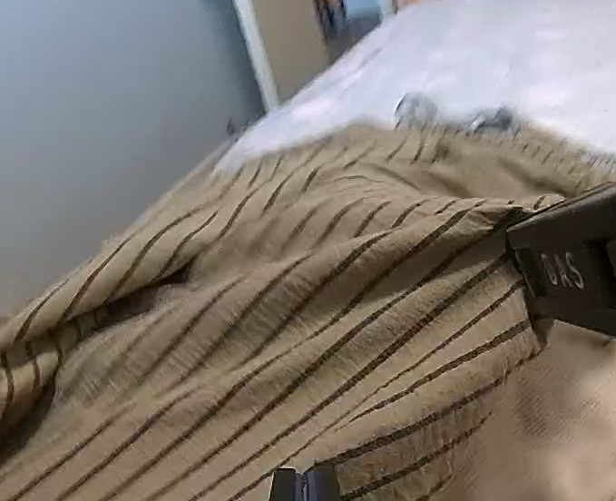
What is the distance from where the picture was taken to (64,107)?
1430mm

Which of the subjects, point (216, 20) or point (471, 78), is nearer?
point (471, 78)

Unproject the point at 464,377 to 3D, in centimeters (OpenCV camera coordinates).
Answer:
(4.3, 3.4, 18.1)

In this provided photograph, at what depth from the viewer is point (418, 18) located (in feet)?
4.262

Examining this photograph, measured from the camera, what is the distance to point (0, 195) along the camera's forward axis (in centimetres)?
129.3

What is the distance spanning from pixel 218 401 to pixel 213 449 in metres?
0.014

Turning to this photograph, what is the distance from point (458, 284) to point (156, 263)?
12.1cm

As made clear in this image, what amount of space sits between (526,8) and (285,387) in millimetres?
1202

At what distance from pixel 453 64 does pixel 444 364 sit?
851mm

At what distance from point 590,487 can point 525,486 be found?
0.025 meters

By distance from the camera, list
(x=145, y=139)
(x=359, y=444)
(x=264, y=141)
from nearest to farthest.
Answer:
(x=359, y=444)
(x=264, y=141)
(x=145, y=139)

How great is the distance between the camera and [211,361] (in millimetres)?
207

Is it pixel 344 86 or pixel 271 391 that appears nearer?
pixel 271 391

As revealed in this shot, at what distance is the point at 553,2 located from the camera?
4.003 feet

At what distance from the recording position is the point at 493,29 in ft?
3.590

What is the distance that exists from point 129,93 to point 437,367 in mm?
1544

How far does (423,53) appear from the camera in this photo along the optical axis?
1.050 meters

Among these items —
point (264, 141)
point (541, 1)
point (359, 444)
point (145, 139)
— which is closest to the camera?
point (359, 444)

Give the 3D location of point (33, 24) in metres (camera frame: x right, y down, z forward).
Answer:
(-0.588, -0.502, 1.336)

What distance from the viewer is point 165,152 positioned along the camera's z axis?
1711 millimetres

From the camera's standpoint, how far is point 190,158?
1.790m

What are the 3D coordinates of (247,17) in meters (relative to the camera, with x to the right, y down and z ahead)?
(-0.166, -0.645, 1.803)
